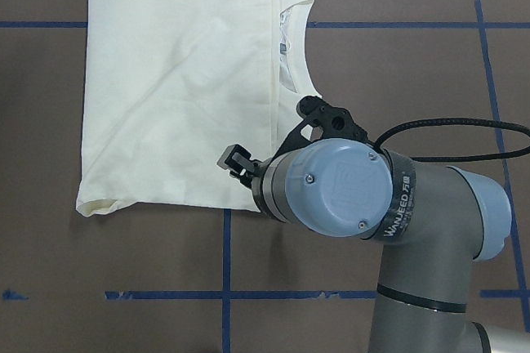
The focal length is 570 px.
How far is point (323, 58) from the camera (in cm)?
88.5
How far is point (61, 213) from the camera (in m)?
0.79
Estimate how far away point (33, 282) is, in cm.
76.1
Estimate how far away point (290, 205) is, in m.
0.50
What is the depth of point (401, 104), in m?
0.86
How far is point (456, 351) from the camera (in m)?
0.46
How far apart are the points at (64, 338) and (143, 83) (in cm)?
36.1
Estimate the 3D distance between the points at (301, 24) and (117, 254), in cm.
43.7
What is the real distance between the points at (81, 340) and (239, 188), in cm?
28.3
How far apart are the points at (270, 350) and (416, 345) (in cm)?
32.2
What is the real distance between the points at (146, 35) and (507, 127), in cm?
55.6
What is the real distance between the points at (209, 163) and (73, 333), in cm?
28.1
